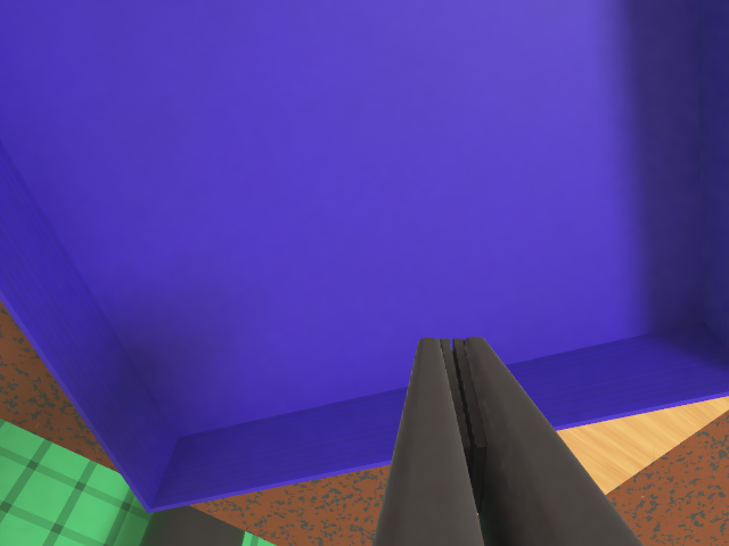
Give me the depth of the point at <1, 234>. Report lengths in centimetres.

23.7 cm.

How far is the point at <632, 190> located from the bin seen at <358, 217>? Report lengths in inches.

4.7 in.

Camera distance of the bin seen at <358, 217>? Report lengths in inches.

10.4 in.

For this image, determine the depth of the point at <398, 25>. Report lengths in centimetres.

22.6 cm.

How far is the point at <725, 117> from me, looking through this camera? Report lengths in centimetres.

22.2 cm.

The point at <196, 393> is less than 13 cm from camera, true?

No.

